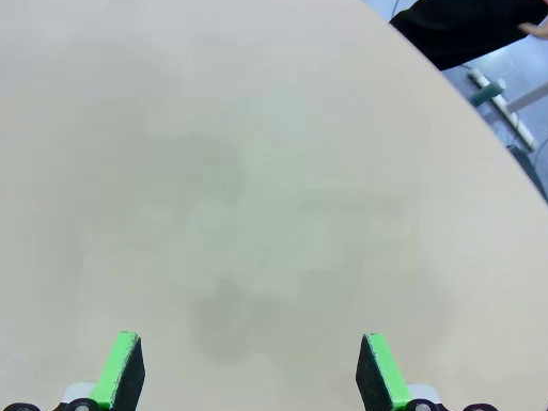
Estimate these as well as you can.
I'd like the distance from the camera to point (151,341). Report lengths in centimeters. 24 centimeters
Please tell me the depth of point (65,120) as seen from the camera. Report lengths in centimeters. 25 centimeters
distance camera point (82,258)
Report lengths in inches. 9 inches
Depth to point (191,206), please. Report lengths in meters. 0.26 meters
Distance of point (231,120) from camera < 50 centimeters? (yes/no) Yes
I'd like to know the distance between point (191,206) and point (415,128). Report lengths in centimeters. 21 centimeters
